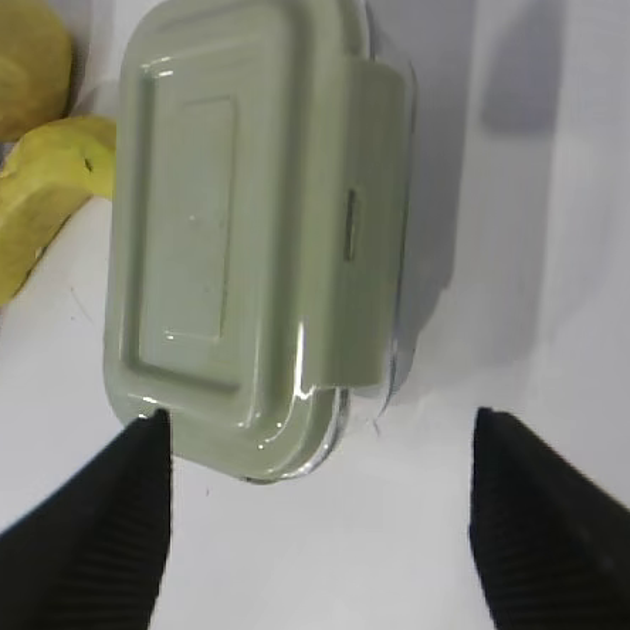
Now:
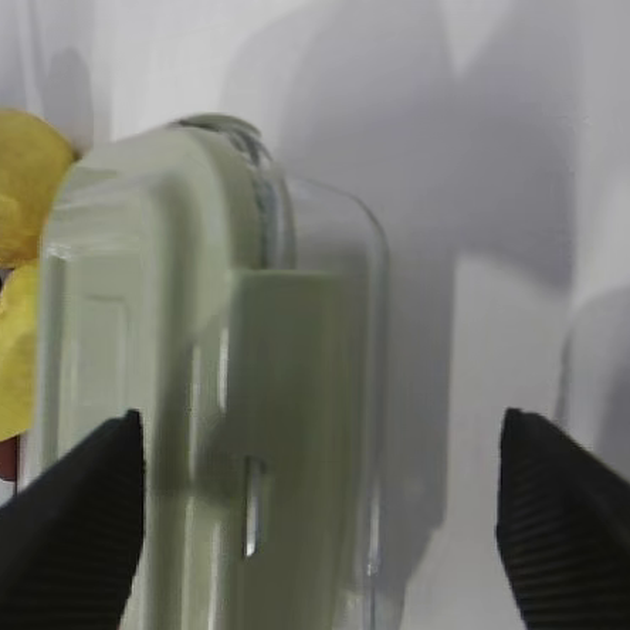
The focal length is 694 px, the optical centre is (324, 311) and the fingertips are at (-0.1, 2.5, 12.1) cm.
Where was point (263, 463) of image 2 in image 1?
[360, 201]
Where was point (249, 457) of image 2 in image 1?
[353, 191]
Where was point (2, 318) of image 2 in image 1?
[9, 178]
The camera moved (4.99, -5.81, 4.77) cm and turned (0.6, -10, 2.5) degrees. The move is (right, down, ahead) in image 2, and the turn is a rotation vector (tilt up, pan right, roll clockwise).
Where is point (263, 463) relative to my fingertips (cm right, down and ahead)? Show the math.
Same point in image 1: (360, 201)
Lens distortion: small
Without the rotation = (360, 201) rotated by (-0.6, 10, -2.5) degrees = (479, 202)
Shift in y = 202 − 463 = -261 px
Pixels from centre = 202 − 311 = -109 px
Depth = (focal length × move down − pixels from centre × move ahead) ÷ shift = (694 × (-5.81) − (-109) × 4.77) ÷ (-261) = (-4032.14 − (-519.93)) ÷ (-261) = -3512.21 ÷ (-261) = 13.5 cm
Right of the camera = (x − centre x) × depth ÷ focal length = (263 − 324) × 13.5 ÷ 694 = -1.2 cm
Down from the camera = (y − centre y) × depth ÷ focal length = (463 − 311) × 13.5 ÷ 694 = 3.0 cm
From the fingertips = (right, down, depth) − fingertips = (-1.2, 3.0, 13.5) − (-0.1, 2.5, 12.1) = (-1.1, 0.5, 1.4) cm
If I closed now, would that point be between the fingertips? maybe
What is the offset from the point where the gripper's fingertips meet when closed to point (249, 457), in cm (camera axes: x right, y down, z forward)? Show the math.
Same point in image 1: (353, 191)
Lens distortion: small
Without the rotation = (353, 191) rotated by (-0.6, 10, -2.5) degrees = (471, 192)
Shift in y = 192 − 457 = -265 px
Pixels from centre = 192 − 311 = -119 px
Depth = (focal length × move down − pixels from centre × move ahead) ÷ shift = (694 × (-5.81) − (-119) × 4.77) ÷ (-265) = (-4032.14 − (-567.63)) ÷ (-265) = -3464.51 ÷ (-265) = 13.1 cm
Right of the camera = (x − centre x) × depth ÷ focal length = (249 − 324) × 13.1 ÷ 694 = -1.4 cm
Down from the camera = (y − centre y) × depth ÷ focal length = (457 − 311) × 13.1 ÷ 694 = 2.8 cm
From the fingertips = (right, down, depth) − fingertips = (-1.4, 2.8, 13.1) − (-0.1, 2.5, 12.1) = (-1.3, 0.3, 1.0) cm
If I closed now, would that point be between the fingertips? maybe
